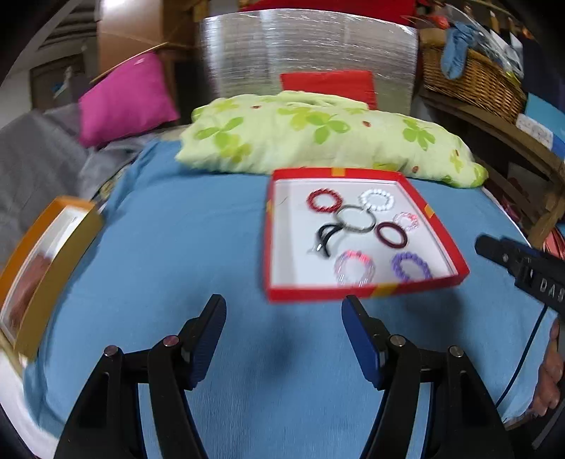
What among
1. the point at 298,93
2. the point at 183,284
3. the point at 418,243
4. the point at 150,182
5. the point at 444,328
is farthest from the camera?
the point at 298,93

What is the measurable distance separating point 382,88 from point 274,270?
39.37 inches

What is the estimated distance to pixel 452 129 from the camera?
75.3cm

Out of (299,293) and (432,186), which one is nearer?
(299,293)

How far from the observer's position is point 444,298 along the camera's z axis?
215mm

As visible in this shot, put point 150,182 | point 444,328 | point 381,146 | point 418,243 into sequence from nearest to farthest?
point 444,328 → point 418,243 → point 381,146 → point 150,182

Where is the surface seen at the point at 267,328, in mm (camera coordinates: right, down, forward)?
(-16, 88, 211)

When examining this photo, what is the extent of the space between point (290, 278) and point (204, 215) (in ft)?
0.642

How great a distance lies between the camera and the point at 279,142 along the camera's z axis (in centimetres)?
39.7

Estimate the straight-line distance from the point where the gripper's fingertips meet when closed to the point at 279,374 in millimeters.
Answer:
101

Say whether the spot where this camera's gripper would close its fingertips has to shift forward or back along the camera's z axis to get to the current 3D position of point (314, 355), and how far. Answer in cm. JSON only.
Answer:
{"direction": "forward", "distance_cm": 5.9}

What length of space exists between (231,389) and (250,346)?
0.049 metres

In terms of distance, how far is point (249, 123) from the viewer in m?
0.398

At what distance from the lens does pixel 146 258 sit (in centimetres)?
28.5

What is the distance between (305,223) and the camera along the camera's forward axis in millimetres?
317

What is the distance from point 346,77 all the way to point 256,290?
0.948m

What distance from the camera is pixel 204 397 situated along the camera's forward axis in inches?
6.30

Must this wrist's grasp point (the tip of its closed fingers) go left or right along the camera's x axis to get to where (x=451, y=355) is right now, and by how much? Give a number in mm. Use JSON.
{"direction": "right", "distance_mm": 66}

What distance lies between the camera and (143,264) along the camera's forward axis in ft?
0.906

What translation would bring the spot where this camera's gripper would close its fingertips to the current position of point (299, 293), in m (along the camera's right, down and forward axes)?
(0.017, 0.017, 0.083)

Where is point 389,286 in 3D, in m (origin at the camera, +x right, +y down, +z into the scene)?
(0.114, 0.047, 0.207)

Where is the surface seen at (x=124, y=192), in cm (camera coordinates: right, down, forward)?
(-39.9, -12.6, 43.2)

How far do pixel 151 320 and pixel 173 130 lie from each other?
0.694m

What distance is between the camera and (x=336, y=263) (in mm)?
262

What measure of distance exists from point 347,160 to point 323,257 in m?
0.248

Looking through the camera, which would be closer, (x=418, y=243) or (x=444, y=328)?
(x=444, y=328)

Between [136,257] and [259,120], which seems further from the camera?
[259,120]
